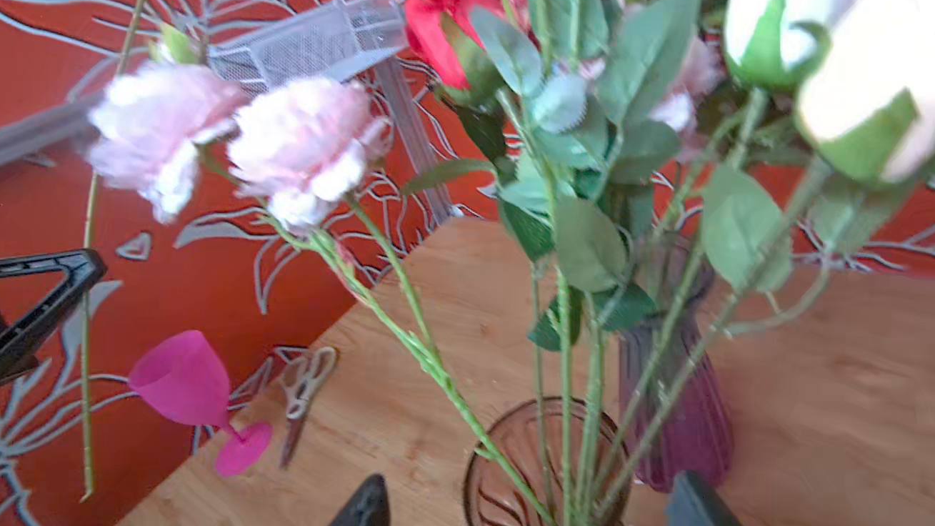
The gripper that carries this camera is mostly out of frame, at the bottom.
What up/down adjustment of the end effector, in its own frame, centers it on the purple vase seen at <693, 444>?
You'd move 26.8 centimetres down.

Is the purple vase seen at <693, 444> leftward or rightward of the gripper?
right

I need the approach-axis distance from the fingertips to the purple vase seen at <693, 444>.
Roughly 24.1 centimetres ahead of the tips.

